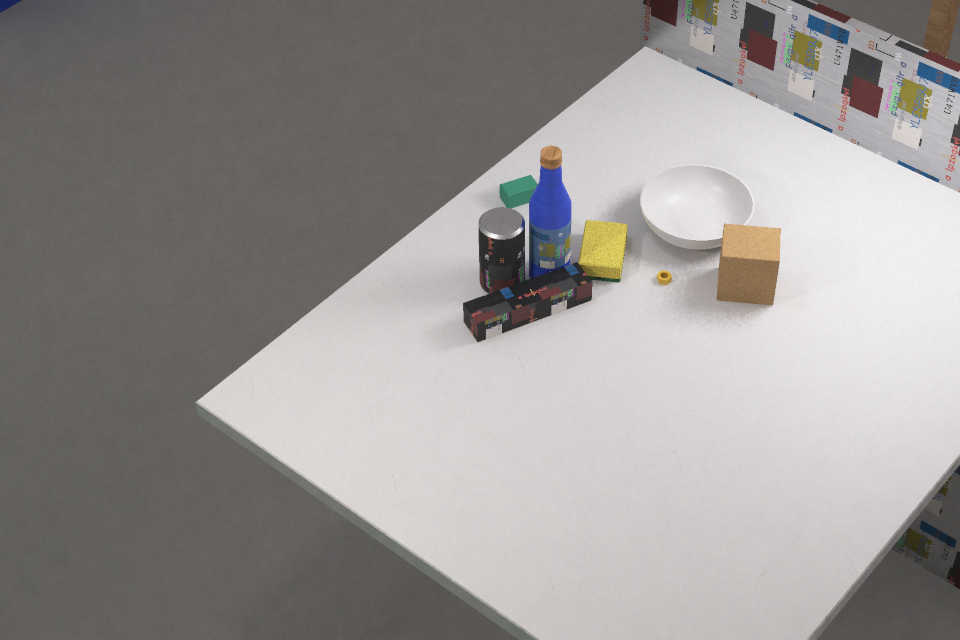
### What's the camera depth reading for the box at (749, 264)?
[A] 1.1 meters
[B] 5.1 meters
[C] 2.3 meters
[C] 2.3 meters

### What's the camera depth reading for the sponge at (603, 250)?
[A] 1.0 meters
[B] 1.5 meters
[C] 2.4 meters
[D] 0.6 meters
[C] 2.4 meters

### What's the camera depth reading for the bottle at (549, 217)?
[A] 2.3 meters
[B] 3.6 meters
[A] 2.3 meters

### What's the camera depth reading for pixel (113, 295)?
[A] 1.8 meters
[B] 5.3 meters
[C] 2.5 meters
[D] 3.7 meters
[D] 3.7 meters

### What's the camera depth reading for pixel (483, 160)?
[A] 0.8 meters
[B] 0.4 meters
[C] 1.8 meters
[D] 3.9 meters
[D] 3.9 meters

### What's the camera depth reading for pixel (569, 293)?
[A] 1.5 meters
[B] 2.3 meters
[B] 2.3 meters

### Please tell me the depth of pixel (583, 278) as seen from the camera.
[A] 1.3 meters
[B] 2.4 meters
[B] 2.4 meters

